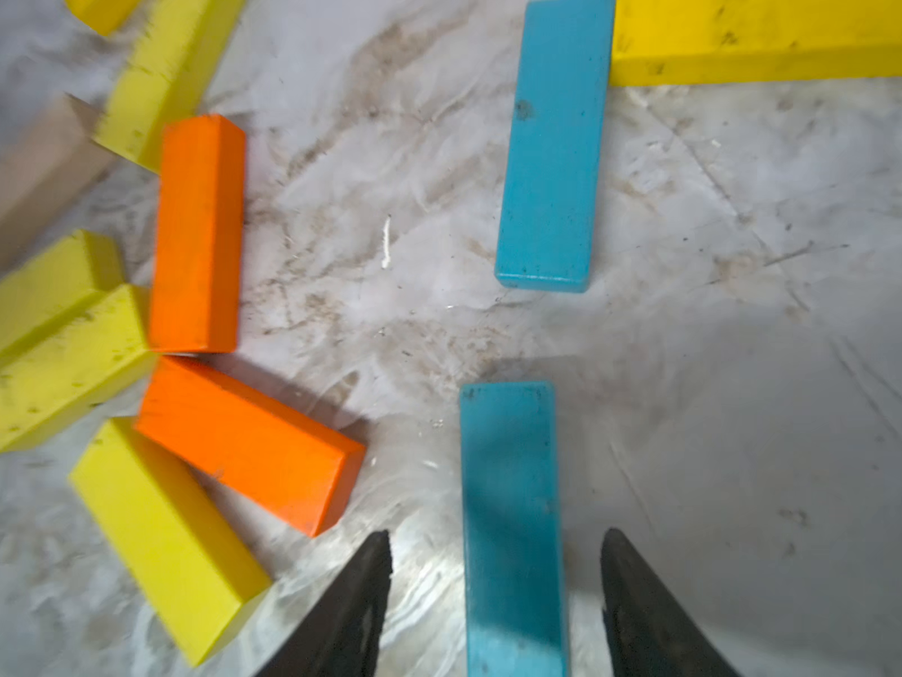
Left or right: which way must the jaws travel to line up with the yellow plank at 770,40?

Looks like right.

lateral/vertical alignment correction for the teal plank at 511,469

Move the gripper 4 millimetres right and 4 millimetres up.

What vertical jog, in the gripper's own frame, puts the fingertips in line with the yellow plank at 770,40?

Moving 110 millimetres up aligns it.

